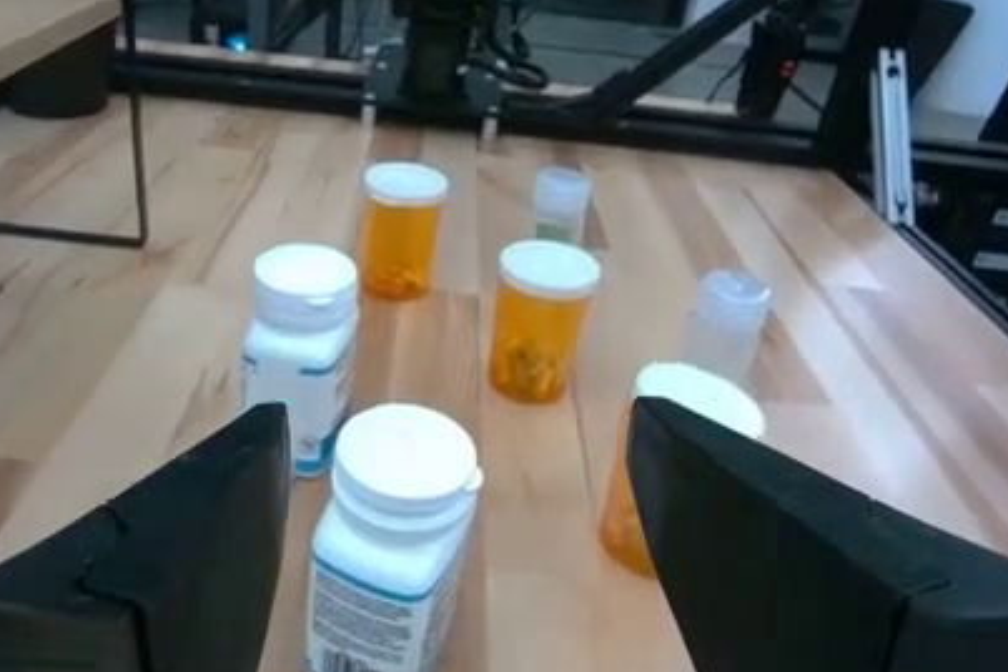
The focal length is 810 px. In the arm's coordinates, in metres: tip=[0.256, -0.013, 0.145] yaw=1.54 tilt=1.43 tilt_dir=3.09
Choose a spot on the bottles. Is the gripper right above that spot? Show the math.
Bottles: pixel (394, 552)
Where the gripper would land: below the picture
Error right in the picture ≈ 0.003 m
Error up in the picture ≈ 0.071 m
Picture right, in the arm's axes = (cos(yaw), sin(yaw)) = (cos(1.54), sin(1.54)) = (0.031, 1.000)
Picture up, in the arm's axes = (-sin(yaw), cos(yaw)) = (-1.000, 0.031)
Move = error right × picture right + error up × picture up = 0.003 × (0.031, 1.000) + 0.071 × (-1.000, 0.031) = (-0.071, 0.005) m
Target = tip + move = (0.256, -0.013) + (-0.071, 0.005) = (0.185, -0.008) m
Length of the move = √((-0.071)² + 0.005²) = 0.071 m
Lined up (within 0.02 m)? 0.071 ≥ 0.02, so no
